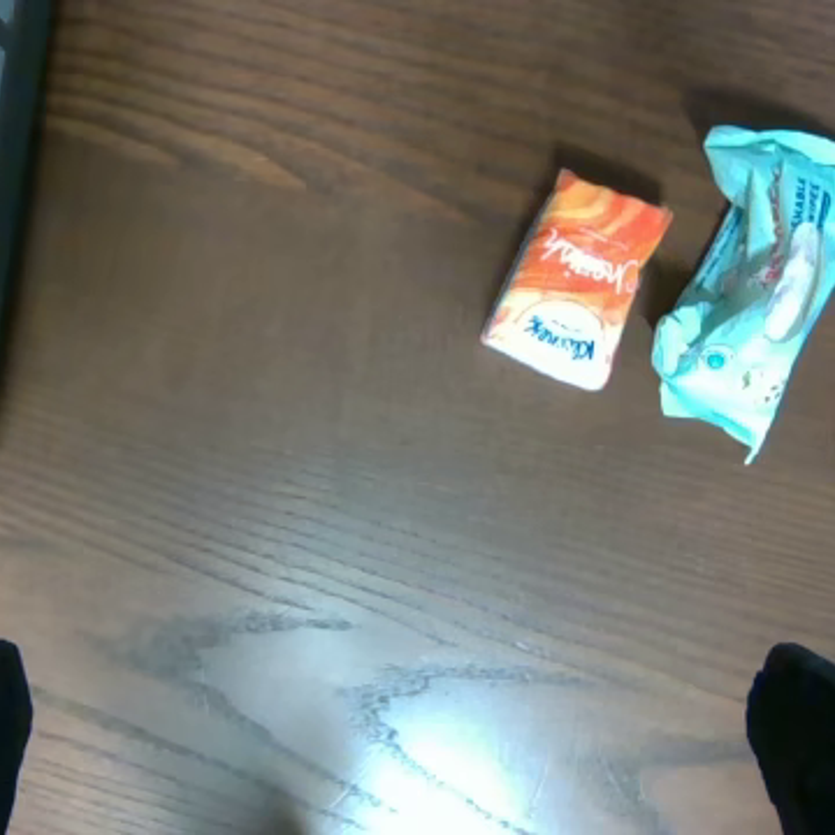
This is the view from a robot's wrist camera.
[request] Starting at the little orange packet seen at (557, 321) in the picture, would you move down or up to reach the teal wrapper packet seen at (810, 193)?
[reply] up
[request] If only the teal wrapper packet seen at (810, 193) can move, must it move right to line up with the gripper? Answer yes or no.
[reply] no
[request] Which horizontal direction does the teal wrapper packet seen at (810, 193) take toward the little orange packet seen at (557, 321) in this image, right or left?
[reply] left
